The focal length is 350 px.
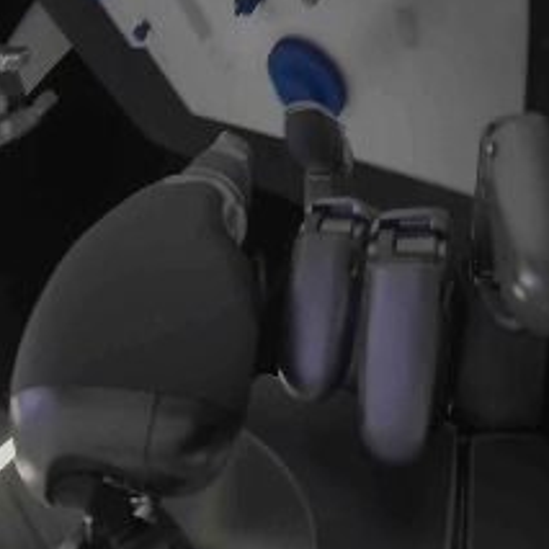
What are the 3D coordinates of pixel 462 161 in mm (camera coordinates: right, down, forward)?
(122, -54, 201)

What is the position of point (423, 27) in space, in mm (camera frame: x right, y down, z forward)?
(75, -94, 143)

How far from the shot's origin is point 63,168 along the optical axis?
120.7 centimetres

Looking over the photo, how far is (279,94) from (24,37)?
151.0cm

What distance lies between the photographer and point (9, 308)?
1.134 meters

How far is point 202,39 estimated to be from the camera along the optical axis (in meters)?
0.254

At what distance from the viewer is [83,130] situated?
4.101 feet

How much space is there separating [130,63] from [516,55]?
48.6 cm

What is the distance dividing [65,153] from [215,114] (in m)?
1.145

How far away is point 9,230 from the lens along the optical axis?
113.4cm

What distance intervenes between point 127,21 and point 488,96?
0.332 metres

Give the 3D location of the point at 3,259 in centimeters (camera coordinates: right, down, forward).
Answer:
(-104.2, 0.4, 112.5)

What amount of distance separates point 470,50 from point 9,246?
150.3 cm

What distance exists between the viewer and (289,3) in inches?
7.27

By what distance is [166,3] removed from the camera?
23.5 centimetres

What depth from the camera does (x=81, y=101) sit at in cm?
125.0

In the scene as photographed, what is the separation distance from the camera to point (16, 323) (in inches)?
45.23

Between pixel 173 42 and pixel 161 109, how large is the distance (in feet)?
0.847
